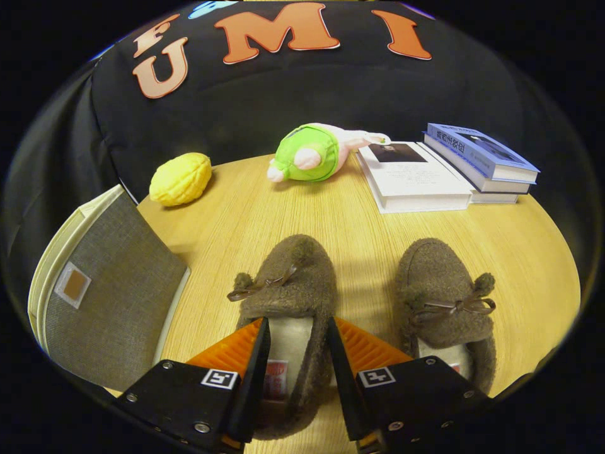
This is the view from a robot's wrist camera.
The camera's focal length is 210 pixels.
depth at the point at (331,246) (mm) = 276
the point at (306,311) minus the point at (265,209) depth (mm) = -239
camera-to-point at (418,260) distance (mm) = 158
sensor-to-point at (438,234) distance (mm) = 249
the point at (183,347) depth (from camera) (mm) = 179
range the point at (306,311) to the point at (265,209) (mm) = 270
